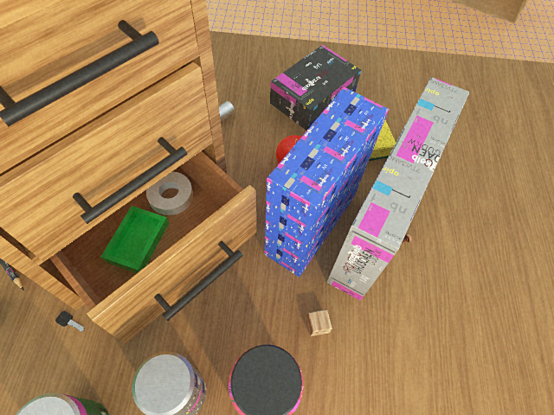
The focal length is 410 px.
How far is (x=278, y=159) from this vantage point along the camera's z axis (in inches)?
27.18

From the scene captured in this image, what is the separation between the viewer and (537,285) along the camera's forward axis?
24.94 inches

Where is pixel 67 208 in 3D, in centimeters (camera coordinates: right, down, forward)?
(-21.7, 0.1, 42.3)

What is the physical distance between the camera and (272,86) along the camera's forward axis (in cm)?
75.5

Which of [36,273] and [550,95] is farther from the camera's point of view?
[550,95]

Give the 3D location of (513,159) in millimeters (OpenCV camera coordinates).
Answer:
(439, -89, 754)

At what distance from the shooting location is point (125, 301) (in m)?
0.47

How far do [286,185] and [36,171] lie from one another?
0.787 ft

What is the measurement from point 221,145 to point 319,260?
0.768 ft

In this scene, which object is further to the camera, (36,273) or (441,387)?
(441,387)

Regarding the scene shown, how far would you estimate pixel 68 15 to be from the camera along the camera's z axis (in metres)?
0.29

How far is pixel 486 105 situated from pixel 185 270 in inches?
26.59

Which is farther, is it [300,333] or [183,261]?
[300,333]

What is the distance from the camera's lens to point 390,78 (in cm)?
84.7

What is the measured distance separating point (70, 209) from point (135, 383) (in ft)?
0.64

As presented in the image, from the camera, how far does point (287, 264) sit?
24.08 inches

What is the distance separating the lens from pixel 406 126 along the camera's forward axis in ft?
1.73
